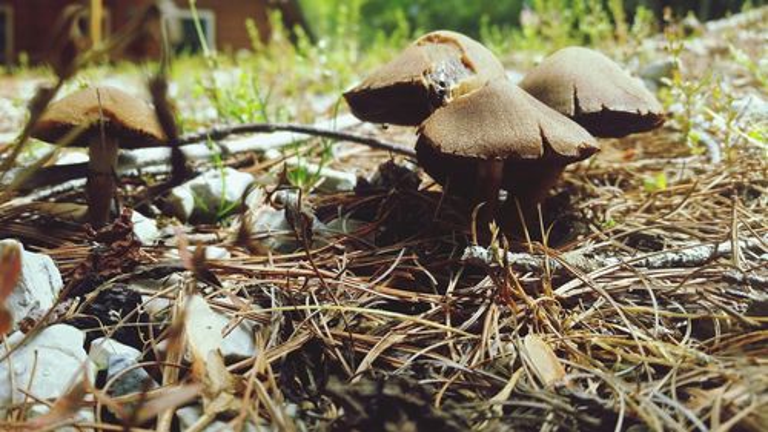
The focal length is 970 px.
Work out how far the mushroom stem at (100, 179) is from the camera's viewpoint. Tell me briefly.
Close to 0.333 meters.
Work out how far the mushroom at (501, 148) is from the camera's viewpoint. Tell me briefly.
Close to 0.297 meters.
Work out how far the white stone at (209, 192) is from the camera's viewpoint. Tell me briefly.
Close to 0.369 meters.
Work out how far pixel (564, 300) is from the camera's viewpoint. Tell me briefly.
Close to 0.296 meters.
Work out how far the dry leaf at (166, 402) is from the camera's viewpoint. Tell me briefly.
Close to 0.229 meters.
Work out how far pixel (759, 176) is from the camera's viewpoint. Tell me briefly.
Close to 0.369 meters.
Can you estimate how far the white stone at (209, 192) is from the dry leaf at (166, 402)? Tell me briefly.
Estimated: 0.150 meters.
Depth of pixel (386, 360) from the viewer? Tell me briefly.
Its depth is about 0.276 meters.
